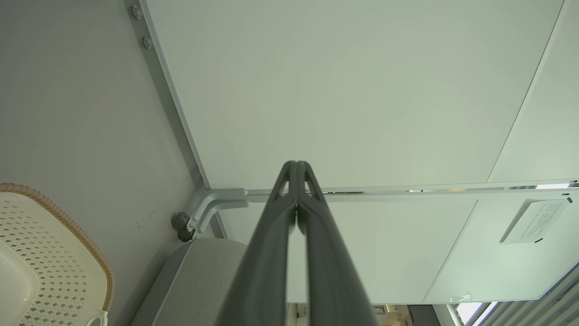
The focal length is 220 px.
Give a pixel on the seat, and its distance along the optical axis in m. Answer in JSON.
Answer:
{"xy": [199, 275], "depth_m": 0.629}

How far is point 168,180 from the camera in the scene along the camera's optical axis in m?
0.79

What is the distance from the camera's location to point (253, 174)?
2.954 feet

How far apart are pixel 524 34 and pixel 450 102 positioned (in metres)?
0.24

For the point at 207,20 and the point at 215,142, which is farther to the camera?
the point at 215,142

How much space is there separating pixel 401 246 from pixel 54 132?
131.3 centimetres

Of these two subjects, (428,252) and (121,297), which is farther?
(428,252)

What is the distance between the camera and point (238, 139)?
0.81 meters

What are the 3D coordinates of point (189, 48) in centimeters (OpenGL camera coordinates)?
(-29.5, 32.2, -64.8)

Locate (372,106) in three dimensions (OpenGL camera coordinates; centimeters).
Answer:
(26.9, 16.4, -71.4)

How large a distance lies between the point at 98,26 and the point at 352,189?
958mm

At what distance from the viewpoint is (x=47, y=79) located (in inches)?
16.35

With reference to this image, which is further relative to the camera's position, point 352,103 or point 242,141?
point 242,141

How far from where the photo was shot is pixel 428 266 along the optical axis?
3.792 ft

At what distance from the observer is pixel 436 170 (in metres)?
0.83

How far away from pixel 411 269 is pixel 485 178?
63.8 cm

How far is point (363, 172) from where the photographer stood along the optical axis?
86.3cm

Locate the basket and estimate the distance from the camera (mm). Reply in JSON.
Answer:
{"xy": [54, 254], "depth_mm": 355}

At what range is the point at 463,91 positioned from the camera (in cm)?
65.4
